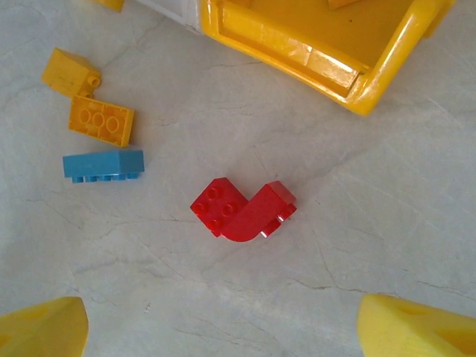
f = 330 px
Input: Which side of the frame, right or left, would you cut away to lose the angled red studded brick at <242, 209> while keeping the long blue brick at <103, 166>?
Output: Right
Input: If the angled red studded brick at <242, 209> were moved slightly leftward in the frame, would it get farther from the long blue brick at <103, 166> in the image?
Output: No
